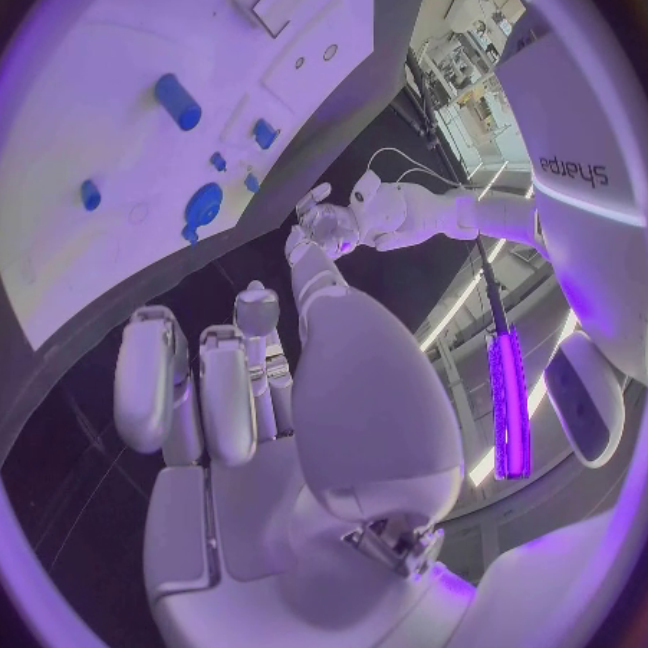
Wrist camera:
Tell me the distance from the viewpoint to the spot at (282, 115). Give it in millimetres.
199 millimetres
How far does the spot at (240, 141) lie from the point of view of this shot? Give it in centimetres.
17.9 centimetres
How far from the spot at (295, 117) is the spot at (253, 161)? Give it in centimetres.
8.6 centimetres
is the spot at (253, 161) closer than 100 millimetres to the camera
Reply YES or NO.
NO
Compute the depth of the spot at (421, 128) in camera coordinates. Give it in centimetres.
54.3 centimetres
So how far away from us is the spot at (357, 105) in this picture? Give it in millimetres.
341 millimetres
